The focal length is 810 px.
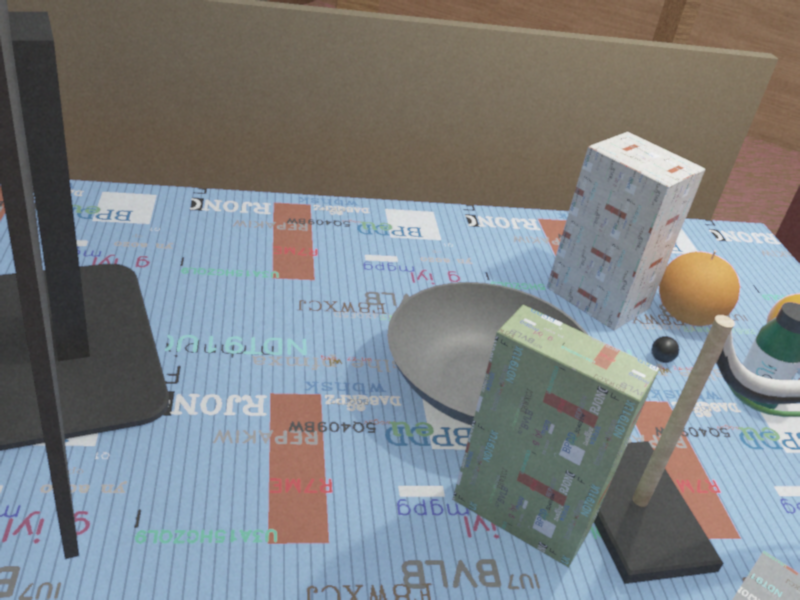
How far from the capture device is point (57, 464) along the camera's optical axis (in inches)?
16.42

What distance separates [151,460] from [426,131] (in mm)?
622

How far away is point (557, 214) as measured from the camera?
102.0 cm

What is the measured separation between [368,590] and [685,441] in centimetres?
32.6

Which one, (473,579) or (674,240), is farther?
(674,240)

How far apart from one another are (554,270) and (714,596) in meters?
0.375

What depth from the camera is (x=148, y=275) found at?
31.61 inches

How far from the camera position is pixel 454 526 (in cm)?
60.7

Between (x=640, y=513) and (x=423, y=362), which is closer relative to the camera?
(x=640, y=513)

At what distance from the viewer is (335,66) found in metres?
1.016

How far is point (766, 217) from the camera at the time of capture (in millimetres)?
2983

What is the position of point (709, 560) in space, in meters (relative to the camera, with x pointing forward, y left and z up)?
(0.595, -0.226, -0.190)

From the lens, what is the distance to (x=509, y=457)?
573mm

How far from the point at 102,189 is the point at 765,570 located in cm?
75.6

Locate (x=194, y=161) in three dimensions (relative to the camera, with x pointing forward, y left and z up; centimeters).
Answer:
(107.1, 27.0, 18.2)

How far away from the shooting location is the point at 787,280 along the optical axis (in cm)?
96.6

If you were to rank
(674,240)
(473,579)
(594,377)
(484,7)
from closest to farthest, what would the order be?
(594,377) < (473,579) < (674,240) < (484,7)
